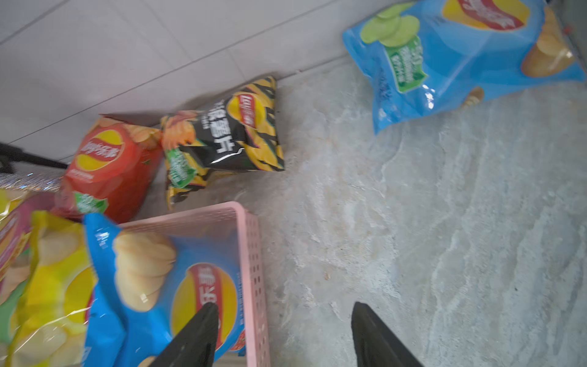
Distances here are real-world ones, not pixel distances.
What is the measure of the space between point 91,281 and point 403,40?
437 millimetres

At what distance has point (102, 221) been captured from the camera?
0.550ft

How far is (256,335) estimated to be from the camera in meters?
0.235

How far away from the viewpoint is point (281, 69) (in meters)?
0.360

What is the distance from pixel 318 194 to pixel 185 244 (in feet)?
0.631

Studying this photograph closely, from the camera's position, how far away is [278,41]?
31.4 cm

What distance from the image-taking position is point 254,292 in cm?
25.8

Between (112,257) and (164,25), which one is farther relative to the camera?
(164,25)

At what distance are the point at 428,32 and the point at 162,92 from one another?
414mm

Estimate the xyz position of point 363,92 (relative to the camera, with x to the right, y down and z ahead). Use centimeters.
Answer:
(12.5, -15.0, 32.5)

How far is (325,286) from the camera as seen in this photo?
29.1 cm

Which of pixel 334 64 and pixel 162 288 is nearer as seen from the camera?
pixel 162 288

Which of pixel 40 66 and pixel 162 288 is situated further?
pixel 40 66

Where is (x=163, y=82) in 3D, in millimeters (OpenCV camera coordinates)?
(-211, -181, 355)

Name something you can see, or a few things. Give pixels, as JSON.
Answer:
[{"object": "pink tray", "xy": [251, 254]}]

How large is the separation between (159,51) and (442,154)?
0.427 metres

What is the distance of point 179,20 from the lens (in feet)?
0.881

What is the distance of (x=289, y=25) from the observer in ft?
0.960
